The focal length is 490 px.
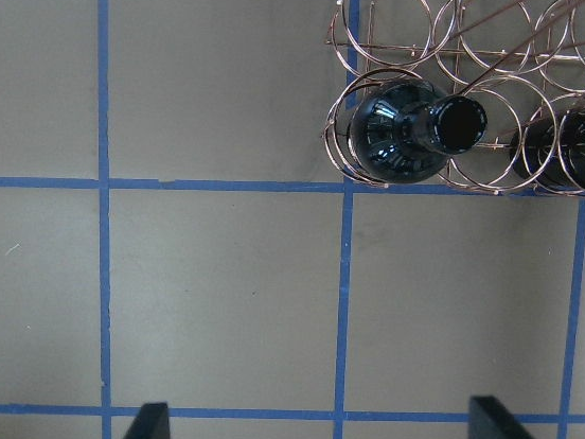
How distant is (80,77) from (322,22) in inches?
9.55

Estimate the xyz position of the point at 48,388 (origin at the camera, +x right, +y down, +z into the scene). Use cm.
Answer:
(-25.6, 17.7, 50.5)

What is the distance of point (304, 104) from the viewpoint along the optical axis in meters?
0.48

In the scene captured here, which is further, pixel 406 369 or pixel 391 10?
pixel 406 369

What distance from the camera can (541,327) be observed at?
51.0 cm

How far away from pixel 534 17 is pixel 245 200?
1.097 ft

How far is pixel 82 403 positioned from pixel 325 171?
0.35 m

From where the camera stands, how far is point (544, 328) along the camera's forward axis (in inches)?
20.11

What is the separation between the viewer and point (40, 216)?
1.602 ft

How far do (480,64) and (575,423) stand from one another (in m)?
0.39

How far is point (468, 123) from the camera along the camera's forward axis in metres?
0.24

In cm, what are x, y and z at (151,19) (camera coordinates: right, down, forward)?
(-13.7, -19.3, 47.3)

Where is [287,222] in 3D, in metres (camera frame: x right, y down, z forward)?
(-0.005, 0.003, 0.495)

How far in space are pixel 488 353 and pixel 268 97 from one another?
0.35 meters

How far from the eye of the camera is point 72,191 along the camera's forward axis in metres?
0.49

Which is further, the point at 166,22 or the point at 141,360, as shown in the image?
the point at 141,360

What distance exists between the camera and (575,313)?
510 millimetres

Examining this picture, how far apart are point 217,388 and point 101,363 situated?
0.407 feet

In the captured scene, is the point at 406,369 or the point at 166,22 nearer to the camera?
the point at 166,22

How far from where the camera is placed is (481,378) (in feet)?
1.69

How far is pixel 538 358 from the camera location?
0.51m
